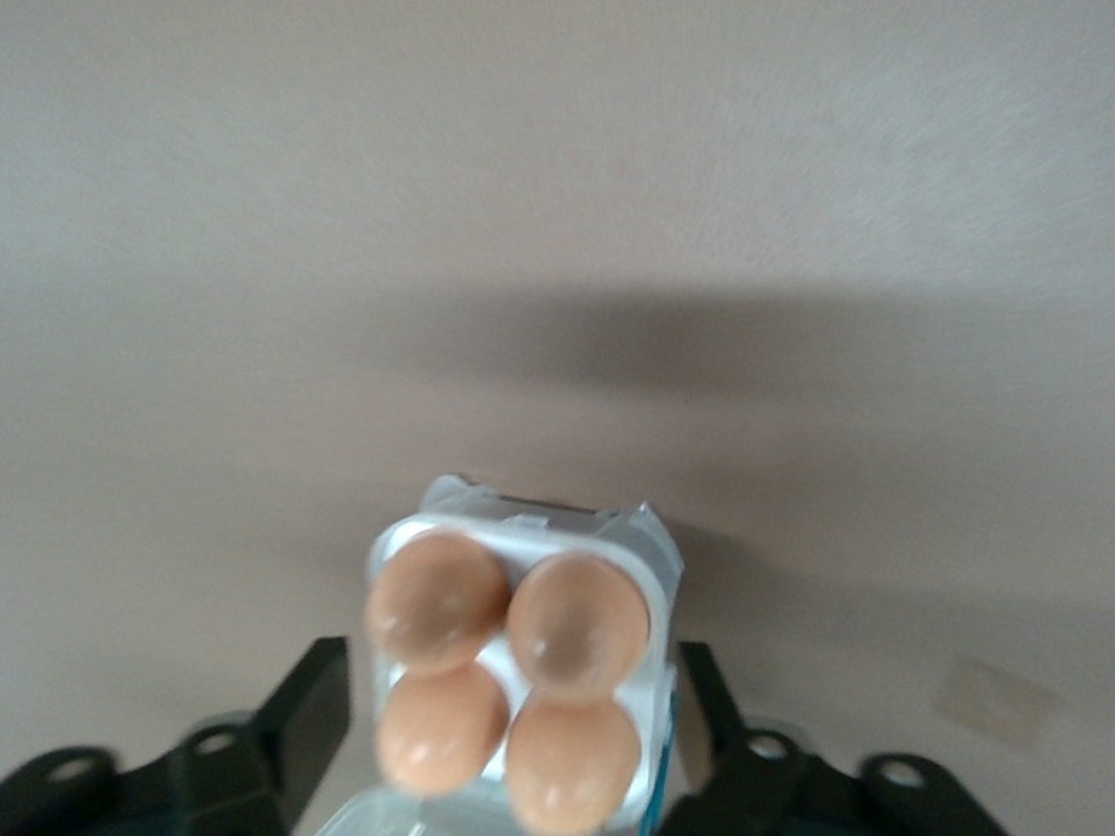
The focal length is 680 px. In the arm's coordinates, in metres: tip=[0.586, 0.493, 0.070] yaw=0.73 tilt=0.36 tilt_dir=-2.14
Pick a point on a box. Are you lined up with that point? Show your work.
Box: at (659, 561)
Going straight down, the gripper lands at: (547, 625)
Offset right in the picture ≈ 0.023 m
Offset up in the picture ≈ 0.005 m
Picture right, in the arm's axes = (cos(yaw), sin(yaw)) = (cos(0.73), sin(0.73)) = (0.745, 0.667)
Picture up, in the arm's axes = (-sin(yaw), cos(yaw)) = (-0.667, 0.745)
Move = offset right × picture right + offset up × picture up = 0.023 × (0.745, 0.667) + 0.005 × (-0.667, 0.745) = (0.014, 0.019) m
New position = tip + move = (0.586, 0.493) + (0.014, 0.019) = (0.600, 0.512) m
Length of the move = √(0.014² + 0.019²) = 0.024 m
Lined up (within 0.02 m)? 0.024 ≥ 0.02, so no
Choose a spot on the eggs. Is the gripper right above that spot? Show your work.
Eggs: at (575, 624)
Going straight down, the gripper lands at: (547, 625)
Offset right in the picture ≈ 0.007 m
Offset up in the picture ≈ 0.000 m
Picture right, in the arm's axes = (cos(yaw), sin(yaw)) = (cos(0.73), sin(0.73)) = (0.745, 0.667)
Picture up, in the arm's axes = (-sin(yaw), cos(yaw)) = (-0.667, 0.745)
Move = offset right × picture right + offset up × picture up = 0.007 × (0.745, 0.667) + 0.000 × (-0.667, 0.745) = (0.005, 0.005) m
New position = tip + move = (0.586, 0.493) + (0.005, 0.005) = (0.591, 0.498) m
Length of the move = √(0.005² + 0.005²) = 0.007 m
Lined up (within 0.02 m)? 0.007 < 0.02, so yes
